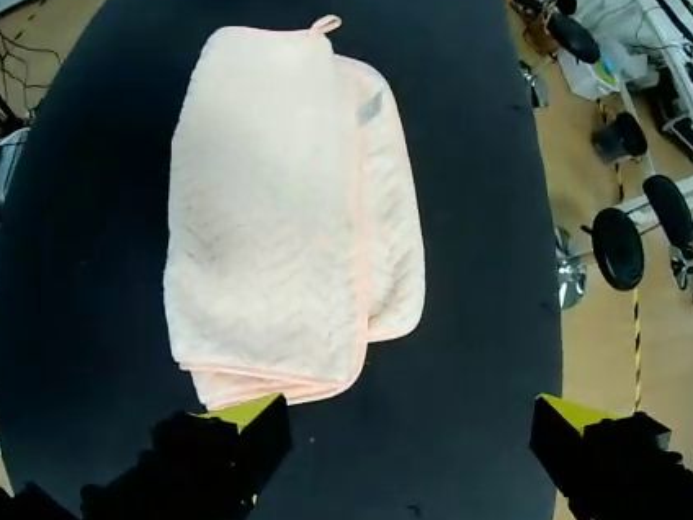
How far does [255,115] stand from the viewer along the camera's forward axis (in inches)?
11.92

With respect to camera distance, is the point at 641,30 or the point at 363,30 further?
the point at 641,30

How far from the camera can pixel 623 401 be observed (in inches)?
44.66

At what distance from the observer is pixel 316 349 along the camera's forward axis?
263 millimetres

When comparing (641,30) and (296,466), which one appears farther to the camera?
(641,30)

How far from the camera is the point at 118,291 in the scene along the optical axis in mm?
273

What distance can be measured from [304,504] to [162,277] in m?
0.24

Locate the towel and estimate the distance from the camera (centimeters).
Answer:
(285, 216), 29.7 centimeters

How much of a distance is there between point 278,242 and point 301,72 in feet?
0.58

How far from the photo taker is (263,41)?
29.3cm

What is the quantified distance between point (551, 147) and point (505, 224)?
1.30 meters

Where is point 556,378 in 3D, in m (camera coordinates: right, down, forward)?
(0.241, 0.138, 0.330)

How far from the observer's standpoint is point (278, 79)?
309mm

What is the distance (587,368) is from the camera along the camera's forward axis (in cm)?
113.6

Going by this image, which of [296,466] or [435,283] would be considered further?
[435,283]

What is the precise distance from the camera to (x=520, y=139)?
1.286ft

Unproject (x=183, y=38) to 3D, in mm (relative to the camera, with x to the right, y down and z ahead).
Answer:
(-225, -283, 342)

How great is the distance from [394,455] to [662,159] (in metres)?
2.60
